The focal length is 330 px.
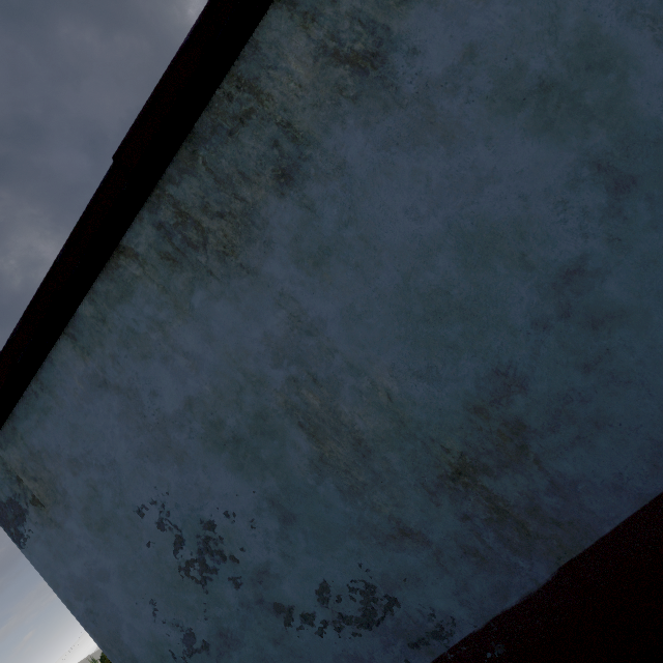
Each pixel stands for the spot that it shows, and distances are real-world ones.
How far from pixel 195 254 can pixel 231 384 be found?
0.85 m

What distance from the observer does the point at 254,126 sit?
192 cm

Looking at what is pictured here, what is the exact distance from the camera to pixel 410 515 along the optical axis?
1879mm

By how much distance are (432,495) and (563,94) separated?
210 cm

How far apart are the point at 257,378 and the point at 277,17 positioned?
2046 millimetres

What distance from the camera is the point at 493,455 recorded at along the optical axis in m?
1.75

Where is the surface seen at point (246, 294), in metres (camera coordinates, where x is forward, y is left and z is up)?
(2.01, 0.52, 0.22)

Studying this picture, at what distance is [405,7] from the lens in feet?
5.51

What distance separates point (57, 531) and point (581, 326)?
3.77 metres

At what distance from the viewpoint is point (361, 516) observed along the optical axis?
1.95 m

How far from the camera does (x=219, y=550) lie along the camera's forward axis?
86.7 inches

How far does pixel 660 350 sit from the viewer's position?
1539 mm

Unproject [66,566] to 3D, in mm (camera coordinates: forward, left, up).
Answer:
(2541, 2029, -1799)

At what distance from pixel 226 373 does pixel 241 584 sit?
1.41 metres

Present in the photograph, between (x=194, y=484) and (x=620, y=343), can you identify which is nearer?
(x=620, y=343)

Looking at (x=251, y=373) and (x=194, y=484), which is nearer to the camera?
(x=251, y=373)

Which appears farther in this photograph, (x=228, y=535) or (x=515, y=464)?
(x=228, y=535)

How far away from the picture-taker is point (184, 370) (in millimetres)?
2154

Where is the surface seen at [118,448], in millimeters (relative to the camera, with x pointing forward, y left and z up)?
(2334, 1499, -821)

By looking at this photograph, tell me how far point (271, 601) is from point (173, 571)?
737 mm

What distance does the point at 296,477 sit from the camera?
79.8 inches
